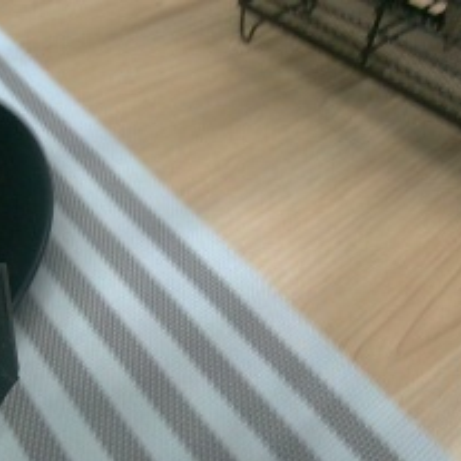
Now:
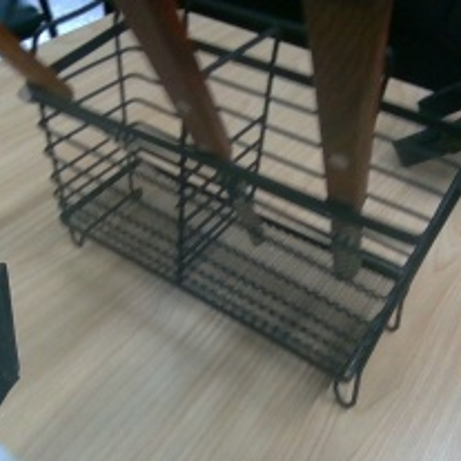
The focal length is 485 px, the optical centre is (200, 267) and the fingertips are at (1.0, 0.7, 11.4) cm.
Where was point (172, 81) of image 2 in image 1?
out of view
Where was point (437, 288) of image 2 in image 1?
out of view
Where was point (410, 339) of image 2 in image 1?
out of view
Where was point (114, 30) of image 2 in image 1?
out of view
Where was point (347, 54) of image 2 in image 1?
out of view
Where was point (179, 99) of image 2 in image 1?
out of view
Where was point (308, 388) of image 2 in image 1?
out of view
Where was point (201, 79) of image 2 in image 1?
out of view
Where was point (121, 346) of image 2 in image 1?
[286, 127]
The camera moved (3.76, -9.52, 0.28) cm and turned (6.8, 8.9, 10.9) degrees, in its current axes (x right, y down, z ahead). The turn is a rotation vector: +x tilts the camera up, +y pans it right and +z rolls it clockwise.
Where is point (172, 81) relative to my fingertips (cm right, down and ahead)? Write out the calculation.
In image 1: out of view, so can't triangulate
Depth ≈ 15.3 cm
Right of the camera = (x − centre x) × depth ÷ focal length = (172 − 200) × 15.3 ÷ 485 = -0.9 cm
Down from the camera = (y − centre y) × depth ÷ focal length = (81 − 267) × 15.3 ÷ 485 = -5.9 cm
Offset = (right, down, depth) − fingertips = (-0.9, -5.9, 15.3) − (1.0, 0.7, 11.4) = (-1.9, -6.6, 3.9) cm
Would the fingertips close on that exact spot? no
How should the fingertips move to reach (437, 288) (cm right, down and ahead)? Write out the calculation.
In image 1: out of view, so can't triangulate
Depth ≈ 31.7 cm
Right of the camera = (x − centre x) × depth ÷ focal length = (437 − 200) × 31.7 ÷ 485 = 15.5 cm
Down from the camera = (y − centre y) × depth ÷ focal length = (288 − 267) × 31.7 ÷ 485 = 1.4 cm
Offset = (right, down, depth) − fingertips = (15.5, 1.4, 31.7) − (1.0, 0.7, 11.4) = (14.5, 0.7, 20.3) cm
Would the fingertips close on that exact spot? no
